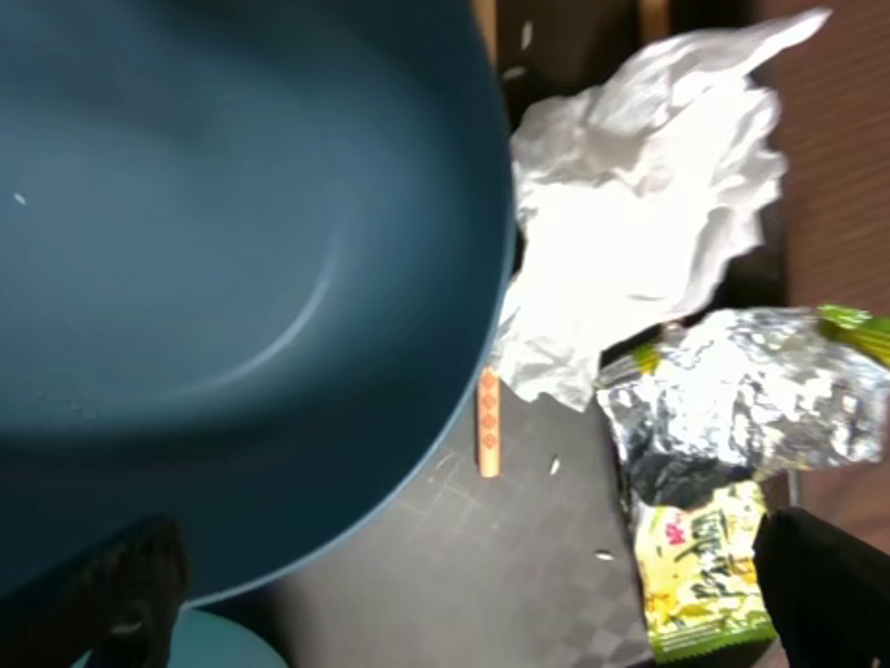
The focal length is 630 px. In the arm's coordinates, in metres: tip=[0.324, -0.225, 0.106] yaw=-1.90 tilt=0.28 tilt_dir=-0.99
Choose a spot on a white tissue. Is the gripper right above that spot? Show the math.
White tissue: at (647, 168)
Going straight down, the gripper lands at: (419, 377)
Gap right in the picture ≈ 0.065 m
Gap up in the picture ≈ 0.056 m
Picture right, in the arm's axes = (cos(yaw), sin(yaw)) = (cos(-1.90), sin(-1.90)) = (-0.323, -0.946)
Picture up, in the arm's axes = (-sin(yaw), cos(yaw)) = (0.946, -0.323)
Move = gap right · picture right + gap up · picture up = 0.065 · (-0.323, -0.946) + 0.056 · (0.946, -0.323) = (0.032, -0.080) m
Target = tip + move = (0.324, -0.225) + (0.032, -0.080) = (0.356, -0.305) m
Length of the move = √(0.032² + (-0.080)²) = 0.086 m
Lined up (within 0.02 m)? 0.086 ≥ 0.02, so no
